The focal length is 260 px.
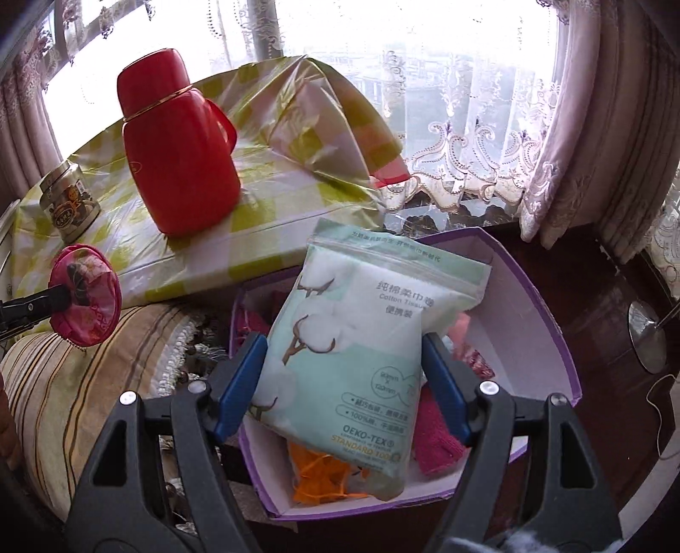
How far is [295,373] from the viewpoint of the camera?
0.335 ft

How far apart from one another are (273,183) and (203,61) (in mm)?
570

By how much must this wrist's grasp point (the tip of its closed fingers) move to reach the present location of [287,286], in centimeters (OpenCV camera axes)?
(-6.5, -1.2, 16.1)

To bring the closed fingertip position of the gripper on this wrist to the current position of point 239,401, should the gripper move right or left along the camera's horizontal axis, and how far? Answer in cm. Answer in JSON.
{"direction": "left", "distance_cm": 3.8}

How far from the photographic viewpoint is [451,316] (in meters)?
0.117

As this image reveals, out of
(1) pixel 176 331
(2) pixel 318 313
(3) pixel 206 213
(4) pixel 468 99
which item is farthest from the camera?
(4) pixel 468 99

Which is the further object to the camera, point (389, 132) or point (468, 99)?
point (468, 99)

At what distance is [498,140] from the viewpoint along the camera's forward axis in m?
0.806

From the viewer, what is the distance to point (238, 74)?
52.5cm

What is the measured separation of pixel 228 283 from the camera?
253 mm

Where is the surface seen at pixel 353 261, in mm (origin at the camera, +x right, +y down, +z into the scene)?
(5, -2, 134)

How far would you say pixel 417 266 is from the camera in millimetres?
129

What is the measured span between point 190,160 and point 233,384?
0.841 ft

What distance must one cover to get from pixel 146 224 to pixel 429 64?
83.8cm

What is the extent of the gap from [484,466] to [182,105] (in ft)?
1.114

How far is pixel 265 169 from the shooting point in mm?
378

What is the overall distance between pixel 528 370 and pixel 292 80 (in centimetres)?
53.7

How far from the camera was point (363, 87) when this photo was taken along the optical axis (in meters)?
0.656

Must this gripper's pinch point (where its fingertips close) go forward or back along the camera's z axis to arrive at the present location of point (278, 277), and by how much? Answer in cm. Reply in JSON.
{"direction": "forward", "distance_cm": 14.6}

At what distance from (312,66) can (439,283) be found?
1.290 feet

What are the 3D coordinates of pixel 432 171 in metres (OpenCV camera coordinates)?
(0.326, -0.345, 0.890)

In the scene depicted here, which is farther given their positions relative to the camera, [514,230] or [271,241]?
[514,230]

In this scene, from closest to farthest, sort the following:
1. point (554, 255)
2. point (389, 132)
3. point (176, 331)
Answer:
point (176, 331) → point (389, 132) → point (554, 255)

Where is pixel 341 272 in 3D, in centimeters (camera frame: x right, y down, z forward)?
(-0.1, 0.4, 13.1)

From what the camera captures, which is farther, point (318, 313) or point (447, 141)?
point (447, 141)

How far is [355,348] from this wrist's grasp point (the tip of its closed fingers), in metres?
0.025

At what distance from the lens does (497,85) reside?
2.076ft
